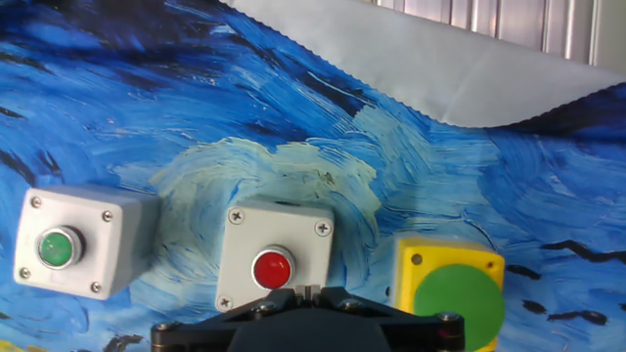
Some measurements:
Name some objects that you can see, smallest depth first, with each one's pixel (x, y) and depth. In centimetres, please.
- yellow box with green button: [432, 277], 29.9 cm
- white box with red button: [269, 243], 30.0 cm
- white box with red button: [111, 231], 31.5 cm

